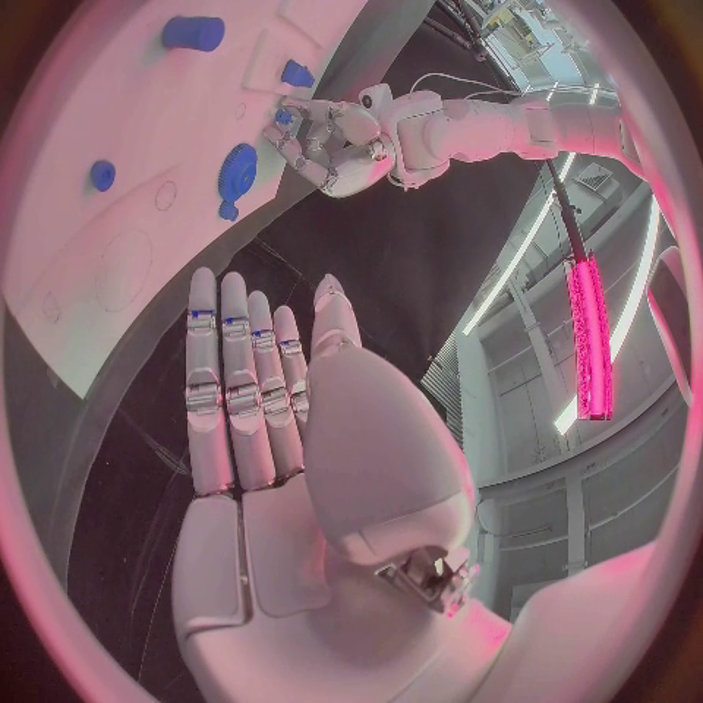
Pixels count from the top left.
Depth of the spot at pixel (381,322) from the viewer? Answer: 1161 mm
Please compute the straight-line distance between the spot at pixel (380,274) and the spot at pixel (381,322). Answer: 243 mm
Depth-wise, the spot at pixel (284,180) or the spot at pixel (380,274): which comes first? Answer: The spot at pixel (284,180)
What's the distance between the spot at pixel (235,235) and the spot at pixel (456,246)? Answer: 1034 mm
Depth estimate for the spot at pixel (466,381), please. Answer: 1829 mm
